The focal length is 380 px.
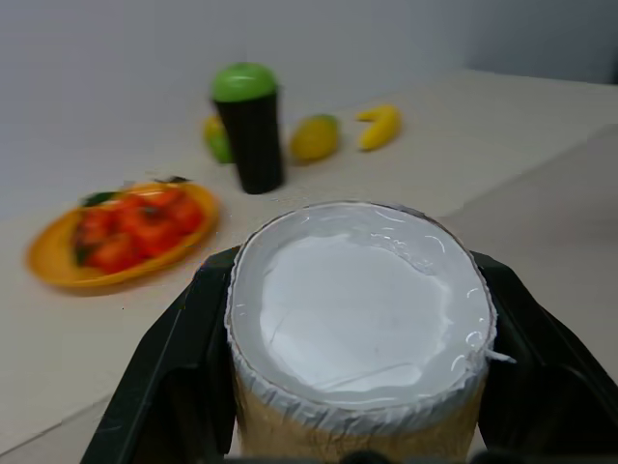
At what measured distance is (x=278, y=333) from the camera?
0.212 ft

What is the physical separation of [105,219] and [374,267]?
1.251ft

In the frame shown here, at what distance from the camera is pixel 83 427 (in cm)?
23.0

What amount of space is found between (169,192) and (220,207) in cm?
6.1

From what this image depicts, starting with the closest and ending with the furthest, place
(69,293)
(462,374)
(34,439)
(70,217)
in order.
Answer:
(462,374)
(34,439)
(69,293)
(70,217)

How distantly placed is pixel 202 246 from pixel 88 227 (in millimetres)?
111

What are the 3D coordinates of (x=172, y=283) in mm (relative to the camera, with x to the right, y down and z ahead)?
(-122, 46, 341)

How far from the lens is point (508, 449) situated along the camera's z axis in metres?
0.06

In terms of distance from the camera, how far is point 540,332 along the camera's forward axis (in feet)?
0.20

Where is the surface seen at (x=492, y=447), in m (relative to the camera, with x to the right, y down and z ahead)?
(0.032, 0.038, 0.066)

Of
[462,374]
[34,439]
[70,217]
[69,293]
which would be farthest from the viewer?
[70,217]

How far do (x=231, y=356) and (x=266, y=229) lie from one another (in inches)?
1.02

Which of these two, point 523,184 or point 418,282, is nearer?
point 418,282

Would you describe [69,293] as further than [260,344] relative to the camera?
Yes

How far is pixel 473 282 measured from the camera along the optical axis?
0.222ft

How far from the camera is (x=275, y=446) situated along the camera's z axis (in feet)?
0.20

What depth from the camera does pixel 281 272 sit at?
73 mm

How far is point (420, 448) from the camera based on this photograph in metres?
0.06

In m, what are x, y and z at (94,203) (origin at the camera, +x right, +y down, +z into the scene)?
(-0.231, -0.031, 0.407)

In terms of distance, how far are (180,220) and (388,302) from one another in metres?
0.35

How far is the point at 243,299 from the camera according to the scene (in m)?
0.07
